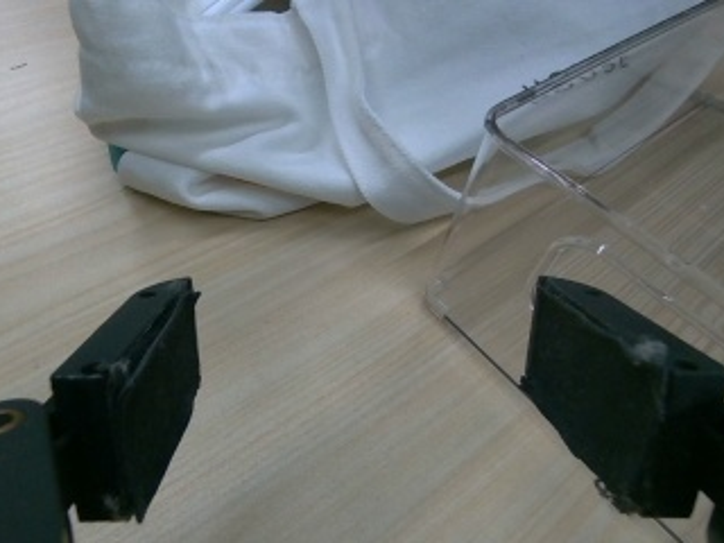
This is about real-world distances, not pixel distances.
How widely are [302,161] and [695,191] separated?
20.2 centimetres

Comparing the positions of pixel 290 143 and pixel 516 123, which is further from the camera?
pixel 290 143

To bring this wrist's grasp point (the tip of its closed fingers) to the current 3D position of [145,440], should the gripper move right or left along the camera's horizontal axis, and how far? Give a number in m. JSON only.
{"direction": "left", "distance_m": 0.034}

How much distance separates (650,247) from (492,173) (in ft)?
0.142

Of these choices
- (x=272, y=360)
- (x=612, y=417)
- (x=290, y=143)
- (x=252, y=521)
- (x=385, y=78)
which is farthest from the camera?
(x=385, y=78)

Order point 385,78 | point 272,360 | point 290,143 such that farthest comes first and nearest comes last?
point 385,78 → point 290,143 → point 272,360

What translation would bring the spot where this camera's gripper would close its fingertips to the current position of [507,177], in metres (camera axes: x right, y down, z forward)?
(0.038, -0.033, 0.022)

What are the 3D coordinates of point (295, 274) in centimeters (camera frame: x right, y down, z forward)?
(-2.6, 0.1, 18.9)

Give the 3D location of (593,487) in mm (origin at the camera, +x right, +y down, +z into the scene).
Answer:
(71, 66, 155)

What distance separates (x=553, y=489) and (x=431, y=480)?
3.8cm

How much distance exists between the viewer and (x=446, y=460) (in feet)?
0.503

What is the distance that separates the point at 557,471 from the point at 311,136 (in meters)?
0.144

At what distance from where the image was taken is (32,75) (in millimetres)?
243

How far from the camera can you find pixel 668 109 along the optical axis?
293mm

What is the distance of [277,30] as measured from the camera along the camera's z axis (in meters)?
0.195

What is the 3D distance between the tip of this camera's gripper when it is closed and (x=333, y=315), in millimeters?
67

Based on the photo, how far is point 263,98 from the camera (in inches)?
7.14

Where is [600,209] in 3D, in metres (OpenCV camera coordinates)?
(0.056, -0.015, 0.119)

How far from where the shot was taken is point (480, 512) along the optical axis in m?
0.145

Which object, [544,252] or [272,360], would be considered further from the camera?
[272,360]

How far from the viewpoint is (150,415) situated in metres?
0.073

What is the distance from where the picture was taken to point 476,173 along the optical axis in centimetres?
14.3

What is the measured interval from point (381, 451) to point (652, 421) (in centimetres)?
9.5

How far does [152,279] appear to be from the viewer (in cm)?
17.7

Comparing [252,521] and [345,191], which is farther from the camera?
[345,191]

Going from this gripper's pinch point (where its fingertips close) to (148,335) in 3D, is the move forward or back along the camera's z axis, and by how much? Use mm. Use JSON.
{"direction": "back", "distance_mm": 39}

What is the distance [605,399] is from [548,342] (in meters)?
0.015
